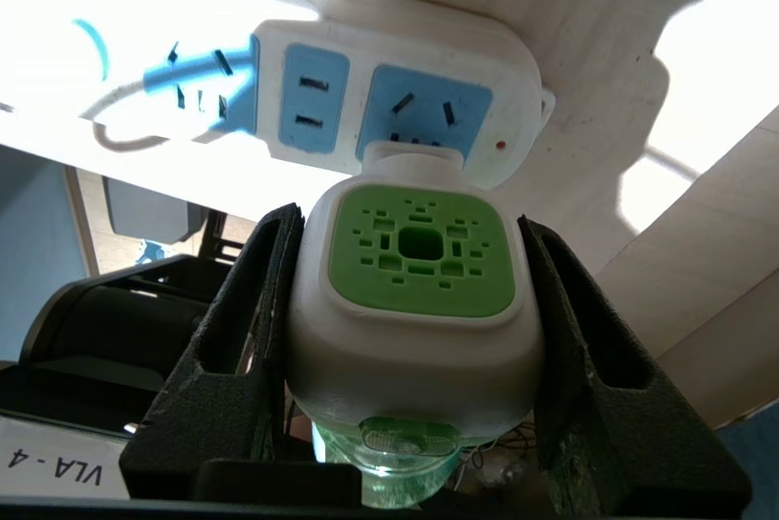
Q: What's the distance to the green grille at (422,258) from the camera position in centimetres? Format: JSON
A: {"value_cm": 9.6}
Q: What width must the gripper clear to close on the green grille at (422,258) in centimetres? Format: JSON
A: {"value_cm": 3.3}
